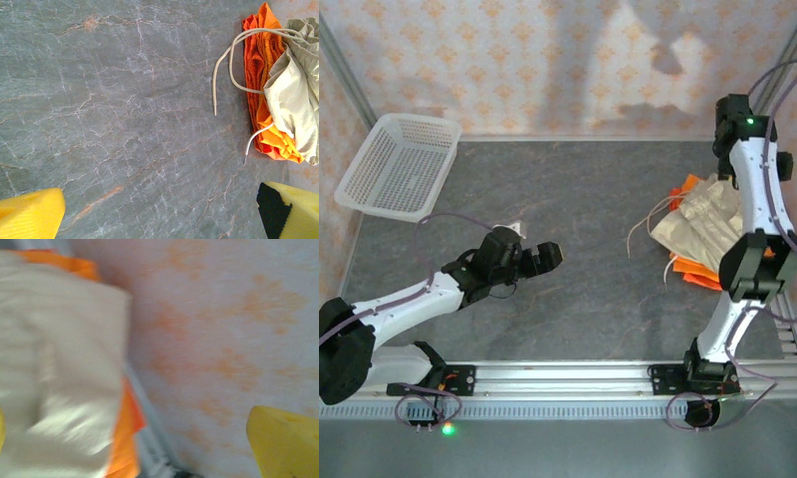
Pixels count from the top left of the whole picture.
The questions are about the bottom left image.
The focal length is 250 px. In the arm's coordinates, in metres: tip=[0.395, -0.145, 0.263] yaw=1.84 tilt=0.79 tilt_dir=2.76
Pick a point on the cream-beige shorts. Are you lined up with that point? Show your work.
Cream-beige shorts: pixel (15, 365)
Going straight down, the gripper lands at: (41, 386)
Gap right in the image ≈ -0.021 m
Gap up in the image ≈ 0.018 m
Image right, in the arm's axes = (cos(yaw), sin(yaw)) = (cos(1.84), sin(1.84)) = (-0.266, 0.964)
Image up, in the arm's axes = (-sin(yaw), cos(yaw)) = (-0.964, -0.266)
Move = gap right · image right + gap up · image up = -0.021 · (-0.266, 0.964) + 0.018 · (-0.964, -0.266) = (-0.012, -0.025) m
Goal = tip + move = (0.395, -0.145) + (-0.012, -0.025) = (0.383, -0.170) m
Distance to move = √((-0.012)² + (-0.025)²) = 0.028 m
Lined up (within 0.02 m)? 0.028 ≥ 0.02, so no
